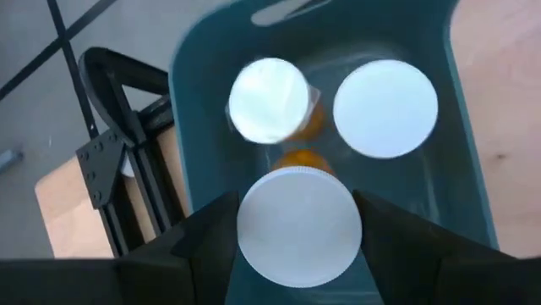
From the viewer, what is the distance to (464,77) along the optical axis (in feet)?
0.554

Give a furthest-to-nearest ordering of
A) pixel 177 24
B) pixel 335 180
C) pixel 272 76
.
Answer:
pixel 177 24 → pixel 272 76 → pixel 335 180

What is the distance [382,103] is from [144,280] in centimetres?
11.4

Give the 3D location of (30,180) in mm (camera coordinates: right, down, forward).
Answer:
(-1473, 155, 1642)

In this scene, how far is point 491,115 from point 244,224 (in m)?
0.164

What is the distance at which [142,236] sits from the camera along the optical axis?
0.842 ft

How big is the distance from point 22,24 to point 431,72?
2.294 m

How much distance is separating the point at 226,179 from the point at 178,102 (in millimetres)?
54

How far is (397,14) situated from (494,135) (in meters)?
0.094

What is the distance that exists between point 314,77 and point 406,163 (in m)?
0.087

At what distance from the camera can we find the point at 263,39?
0.167 metres

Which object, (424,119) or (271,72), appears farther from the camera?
(271,72)

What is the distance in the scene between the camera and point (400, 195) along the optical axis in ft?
0.595

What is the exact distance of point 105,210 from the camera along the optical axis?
0.251 m

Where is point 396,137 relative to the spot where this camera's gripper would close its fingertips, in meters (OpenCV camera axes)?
(0.045, -0.027, 0.012)

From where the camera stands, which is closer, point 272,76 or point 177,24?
point 272,76

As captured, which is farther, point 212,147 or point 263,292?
point 263,292

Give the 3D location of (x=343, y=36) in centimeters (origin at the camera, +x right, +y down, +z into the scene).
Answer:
(4.6, -7.7, 17.8)

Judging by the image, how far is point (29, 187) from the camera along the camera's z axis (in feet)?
5.396

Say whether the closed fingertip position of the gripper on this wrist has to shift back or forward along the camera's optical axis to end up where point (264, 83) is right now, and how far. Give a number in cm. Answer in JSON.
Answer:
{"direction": "forward", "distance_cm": 3.0}

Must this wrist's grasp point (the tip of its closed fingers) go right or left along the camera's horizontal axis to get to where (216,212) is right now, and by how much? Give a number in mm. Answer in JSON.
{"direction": "left", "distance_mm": 27}

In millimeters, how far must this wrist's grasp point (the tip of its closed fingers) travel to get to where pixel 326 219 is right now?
16

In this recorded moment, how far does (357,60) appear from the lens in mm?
190

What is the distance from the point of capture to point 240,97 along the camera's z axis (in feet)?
0.472

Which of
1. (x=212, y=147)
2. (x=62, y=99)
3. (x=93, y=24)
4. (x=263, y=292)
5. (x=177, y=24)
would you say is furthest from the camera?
(x=62, y=99)

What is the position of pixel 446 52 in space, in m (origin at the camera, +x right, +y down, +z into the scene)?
(0.081, -0.048, 0.127)

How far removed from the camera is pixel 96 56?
234 millimetres
